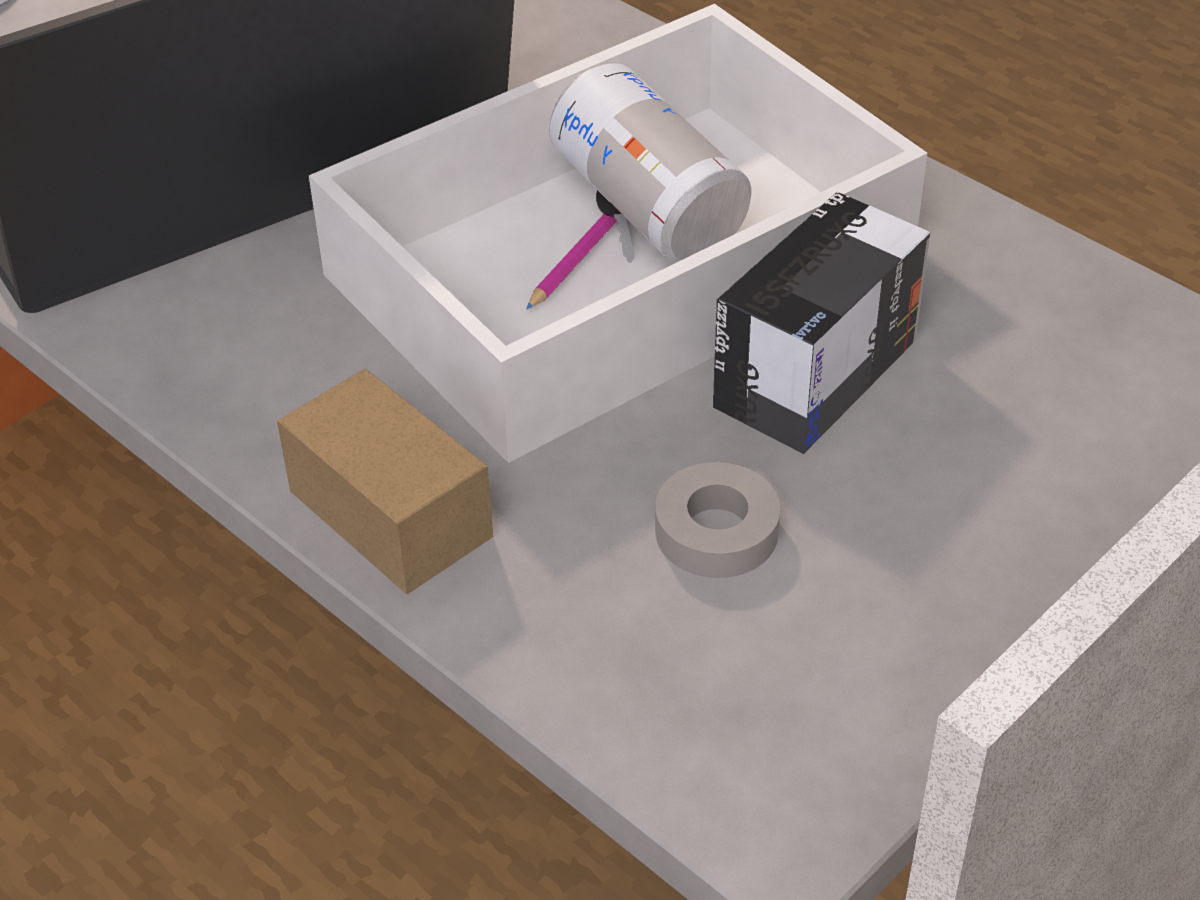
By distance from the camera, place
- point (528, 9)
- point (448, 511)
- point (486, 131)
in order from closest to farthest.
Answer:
point (448, 511) → point (486, 131) → point (528, 9)

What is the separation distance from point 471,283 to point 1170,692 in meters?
0.520

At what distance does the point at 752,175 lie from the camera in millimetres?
1238

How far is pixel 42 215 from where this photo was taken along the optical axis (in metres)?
1.098

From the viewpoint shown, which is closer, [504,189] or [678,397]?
[678,397]

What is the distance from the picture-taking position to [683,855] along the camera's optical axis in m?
0.886

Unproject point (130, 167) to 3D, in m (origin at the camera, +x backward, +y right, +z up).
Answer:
(-1.107, -0.268, 0.161)

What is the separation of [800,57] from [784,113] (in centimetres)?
181.7

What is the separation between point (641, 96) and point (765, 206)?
0.392ft

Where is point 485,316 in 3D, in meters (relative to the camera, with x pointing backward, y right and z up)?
(-1.146, -0.068, 0.079)

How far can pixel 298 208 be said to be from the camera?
1.215 metres

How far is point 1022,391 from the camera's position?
109.8cm

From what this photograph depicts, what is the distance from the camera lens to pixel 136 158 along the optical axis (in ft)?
3.621

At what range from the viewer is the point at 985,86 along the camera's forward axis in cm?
292.2

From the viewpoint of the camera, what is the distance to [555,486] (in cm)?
105.1

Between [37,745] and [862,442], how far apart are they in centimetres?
130.4

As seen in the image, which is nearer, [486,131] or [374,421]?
[374,421]
